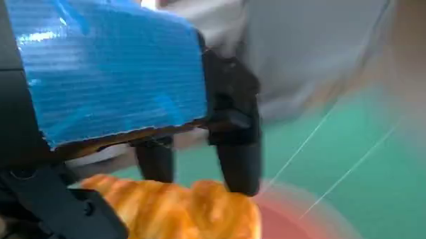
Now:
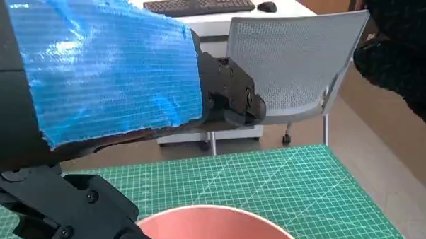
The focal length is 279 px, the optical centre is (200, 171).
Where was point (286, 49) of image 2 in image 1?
[312, 10]
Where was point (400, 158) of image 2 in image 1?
out of view
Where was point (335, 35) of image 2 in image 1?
out of view
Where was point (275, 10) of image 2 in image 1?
out of view
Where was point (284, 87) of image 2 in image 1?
[317, 53]
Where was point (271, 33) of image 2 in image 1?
out of view
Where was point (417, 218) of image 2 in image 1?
out of view
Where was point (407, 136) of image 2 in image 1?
out of view
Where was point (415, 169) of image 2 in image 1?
out of view
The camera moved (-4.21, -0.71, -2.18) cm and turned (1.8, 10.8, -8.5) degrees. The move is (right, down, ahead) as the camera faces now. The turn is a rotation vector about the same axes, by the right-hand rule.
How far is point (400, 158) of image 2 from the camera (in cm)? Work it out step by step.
Same point in image 1: out of view, so can't triangulate
Depth ≈ 158.2 cm
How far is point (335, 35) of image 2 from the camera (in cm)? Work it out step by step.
Same point in image 1: out of view, so can't triangulate
Depth ≈ 85.9 cm
